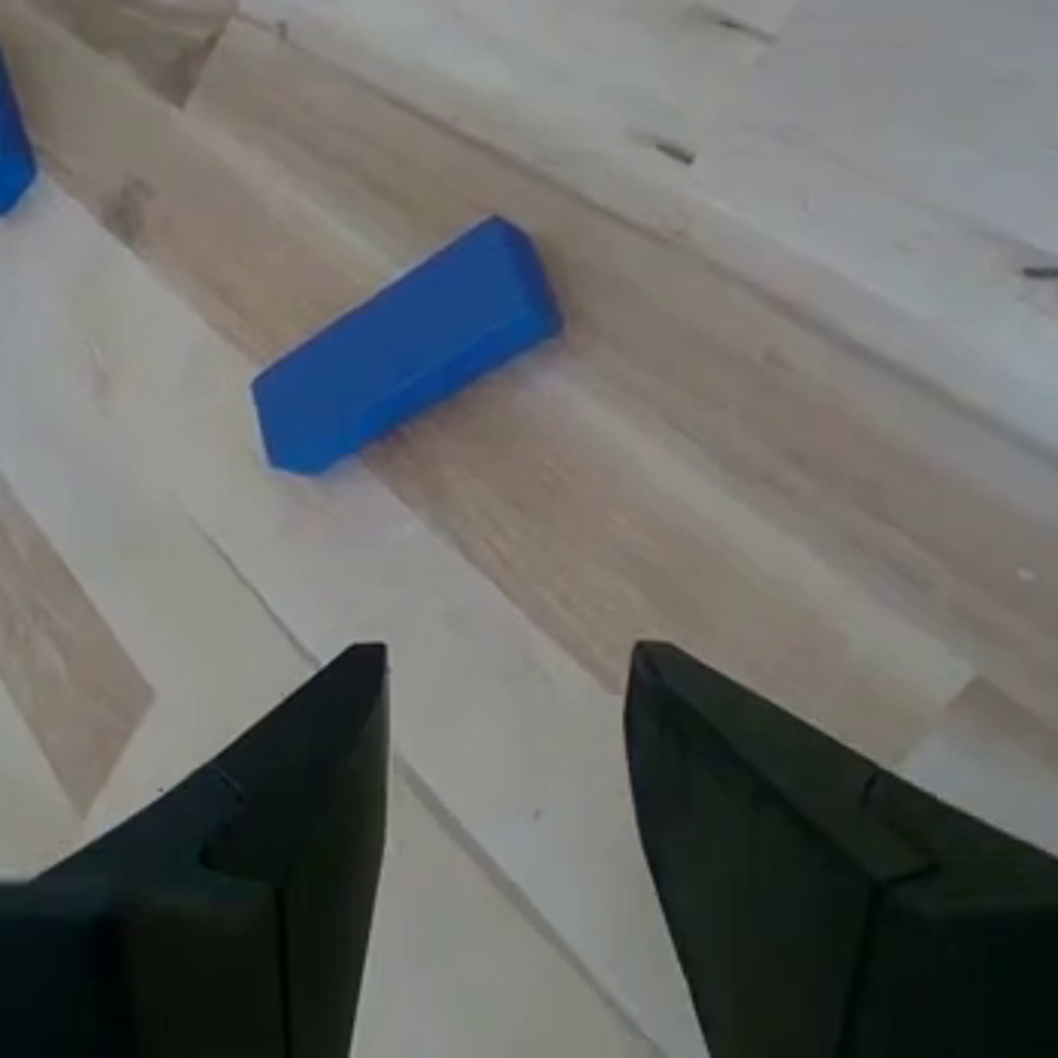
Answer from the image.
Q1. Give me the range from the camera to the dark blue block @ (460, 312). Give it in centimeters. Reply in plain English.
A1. Measured from the camera, the dark blue block @ (460, 312) is 20.9 cm away.

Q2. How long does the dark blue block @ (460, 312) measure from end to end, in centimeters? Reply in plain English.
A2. The true length of the dark blue block @ (460, 312), not its pixel size, is 7.7 cm.

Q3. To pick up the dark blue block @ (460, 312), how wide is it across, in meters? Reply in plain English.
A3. The true width of the dark blue block @ (460, 312) is 0.027 m.

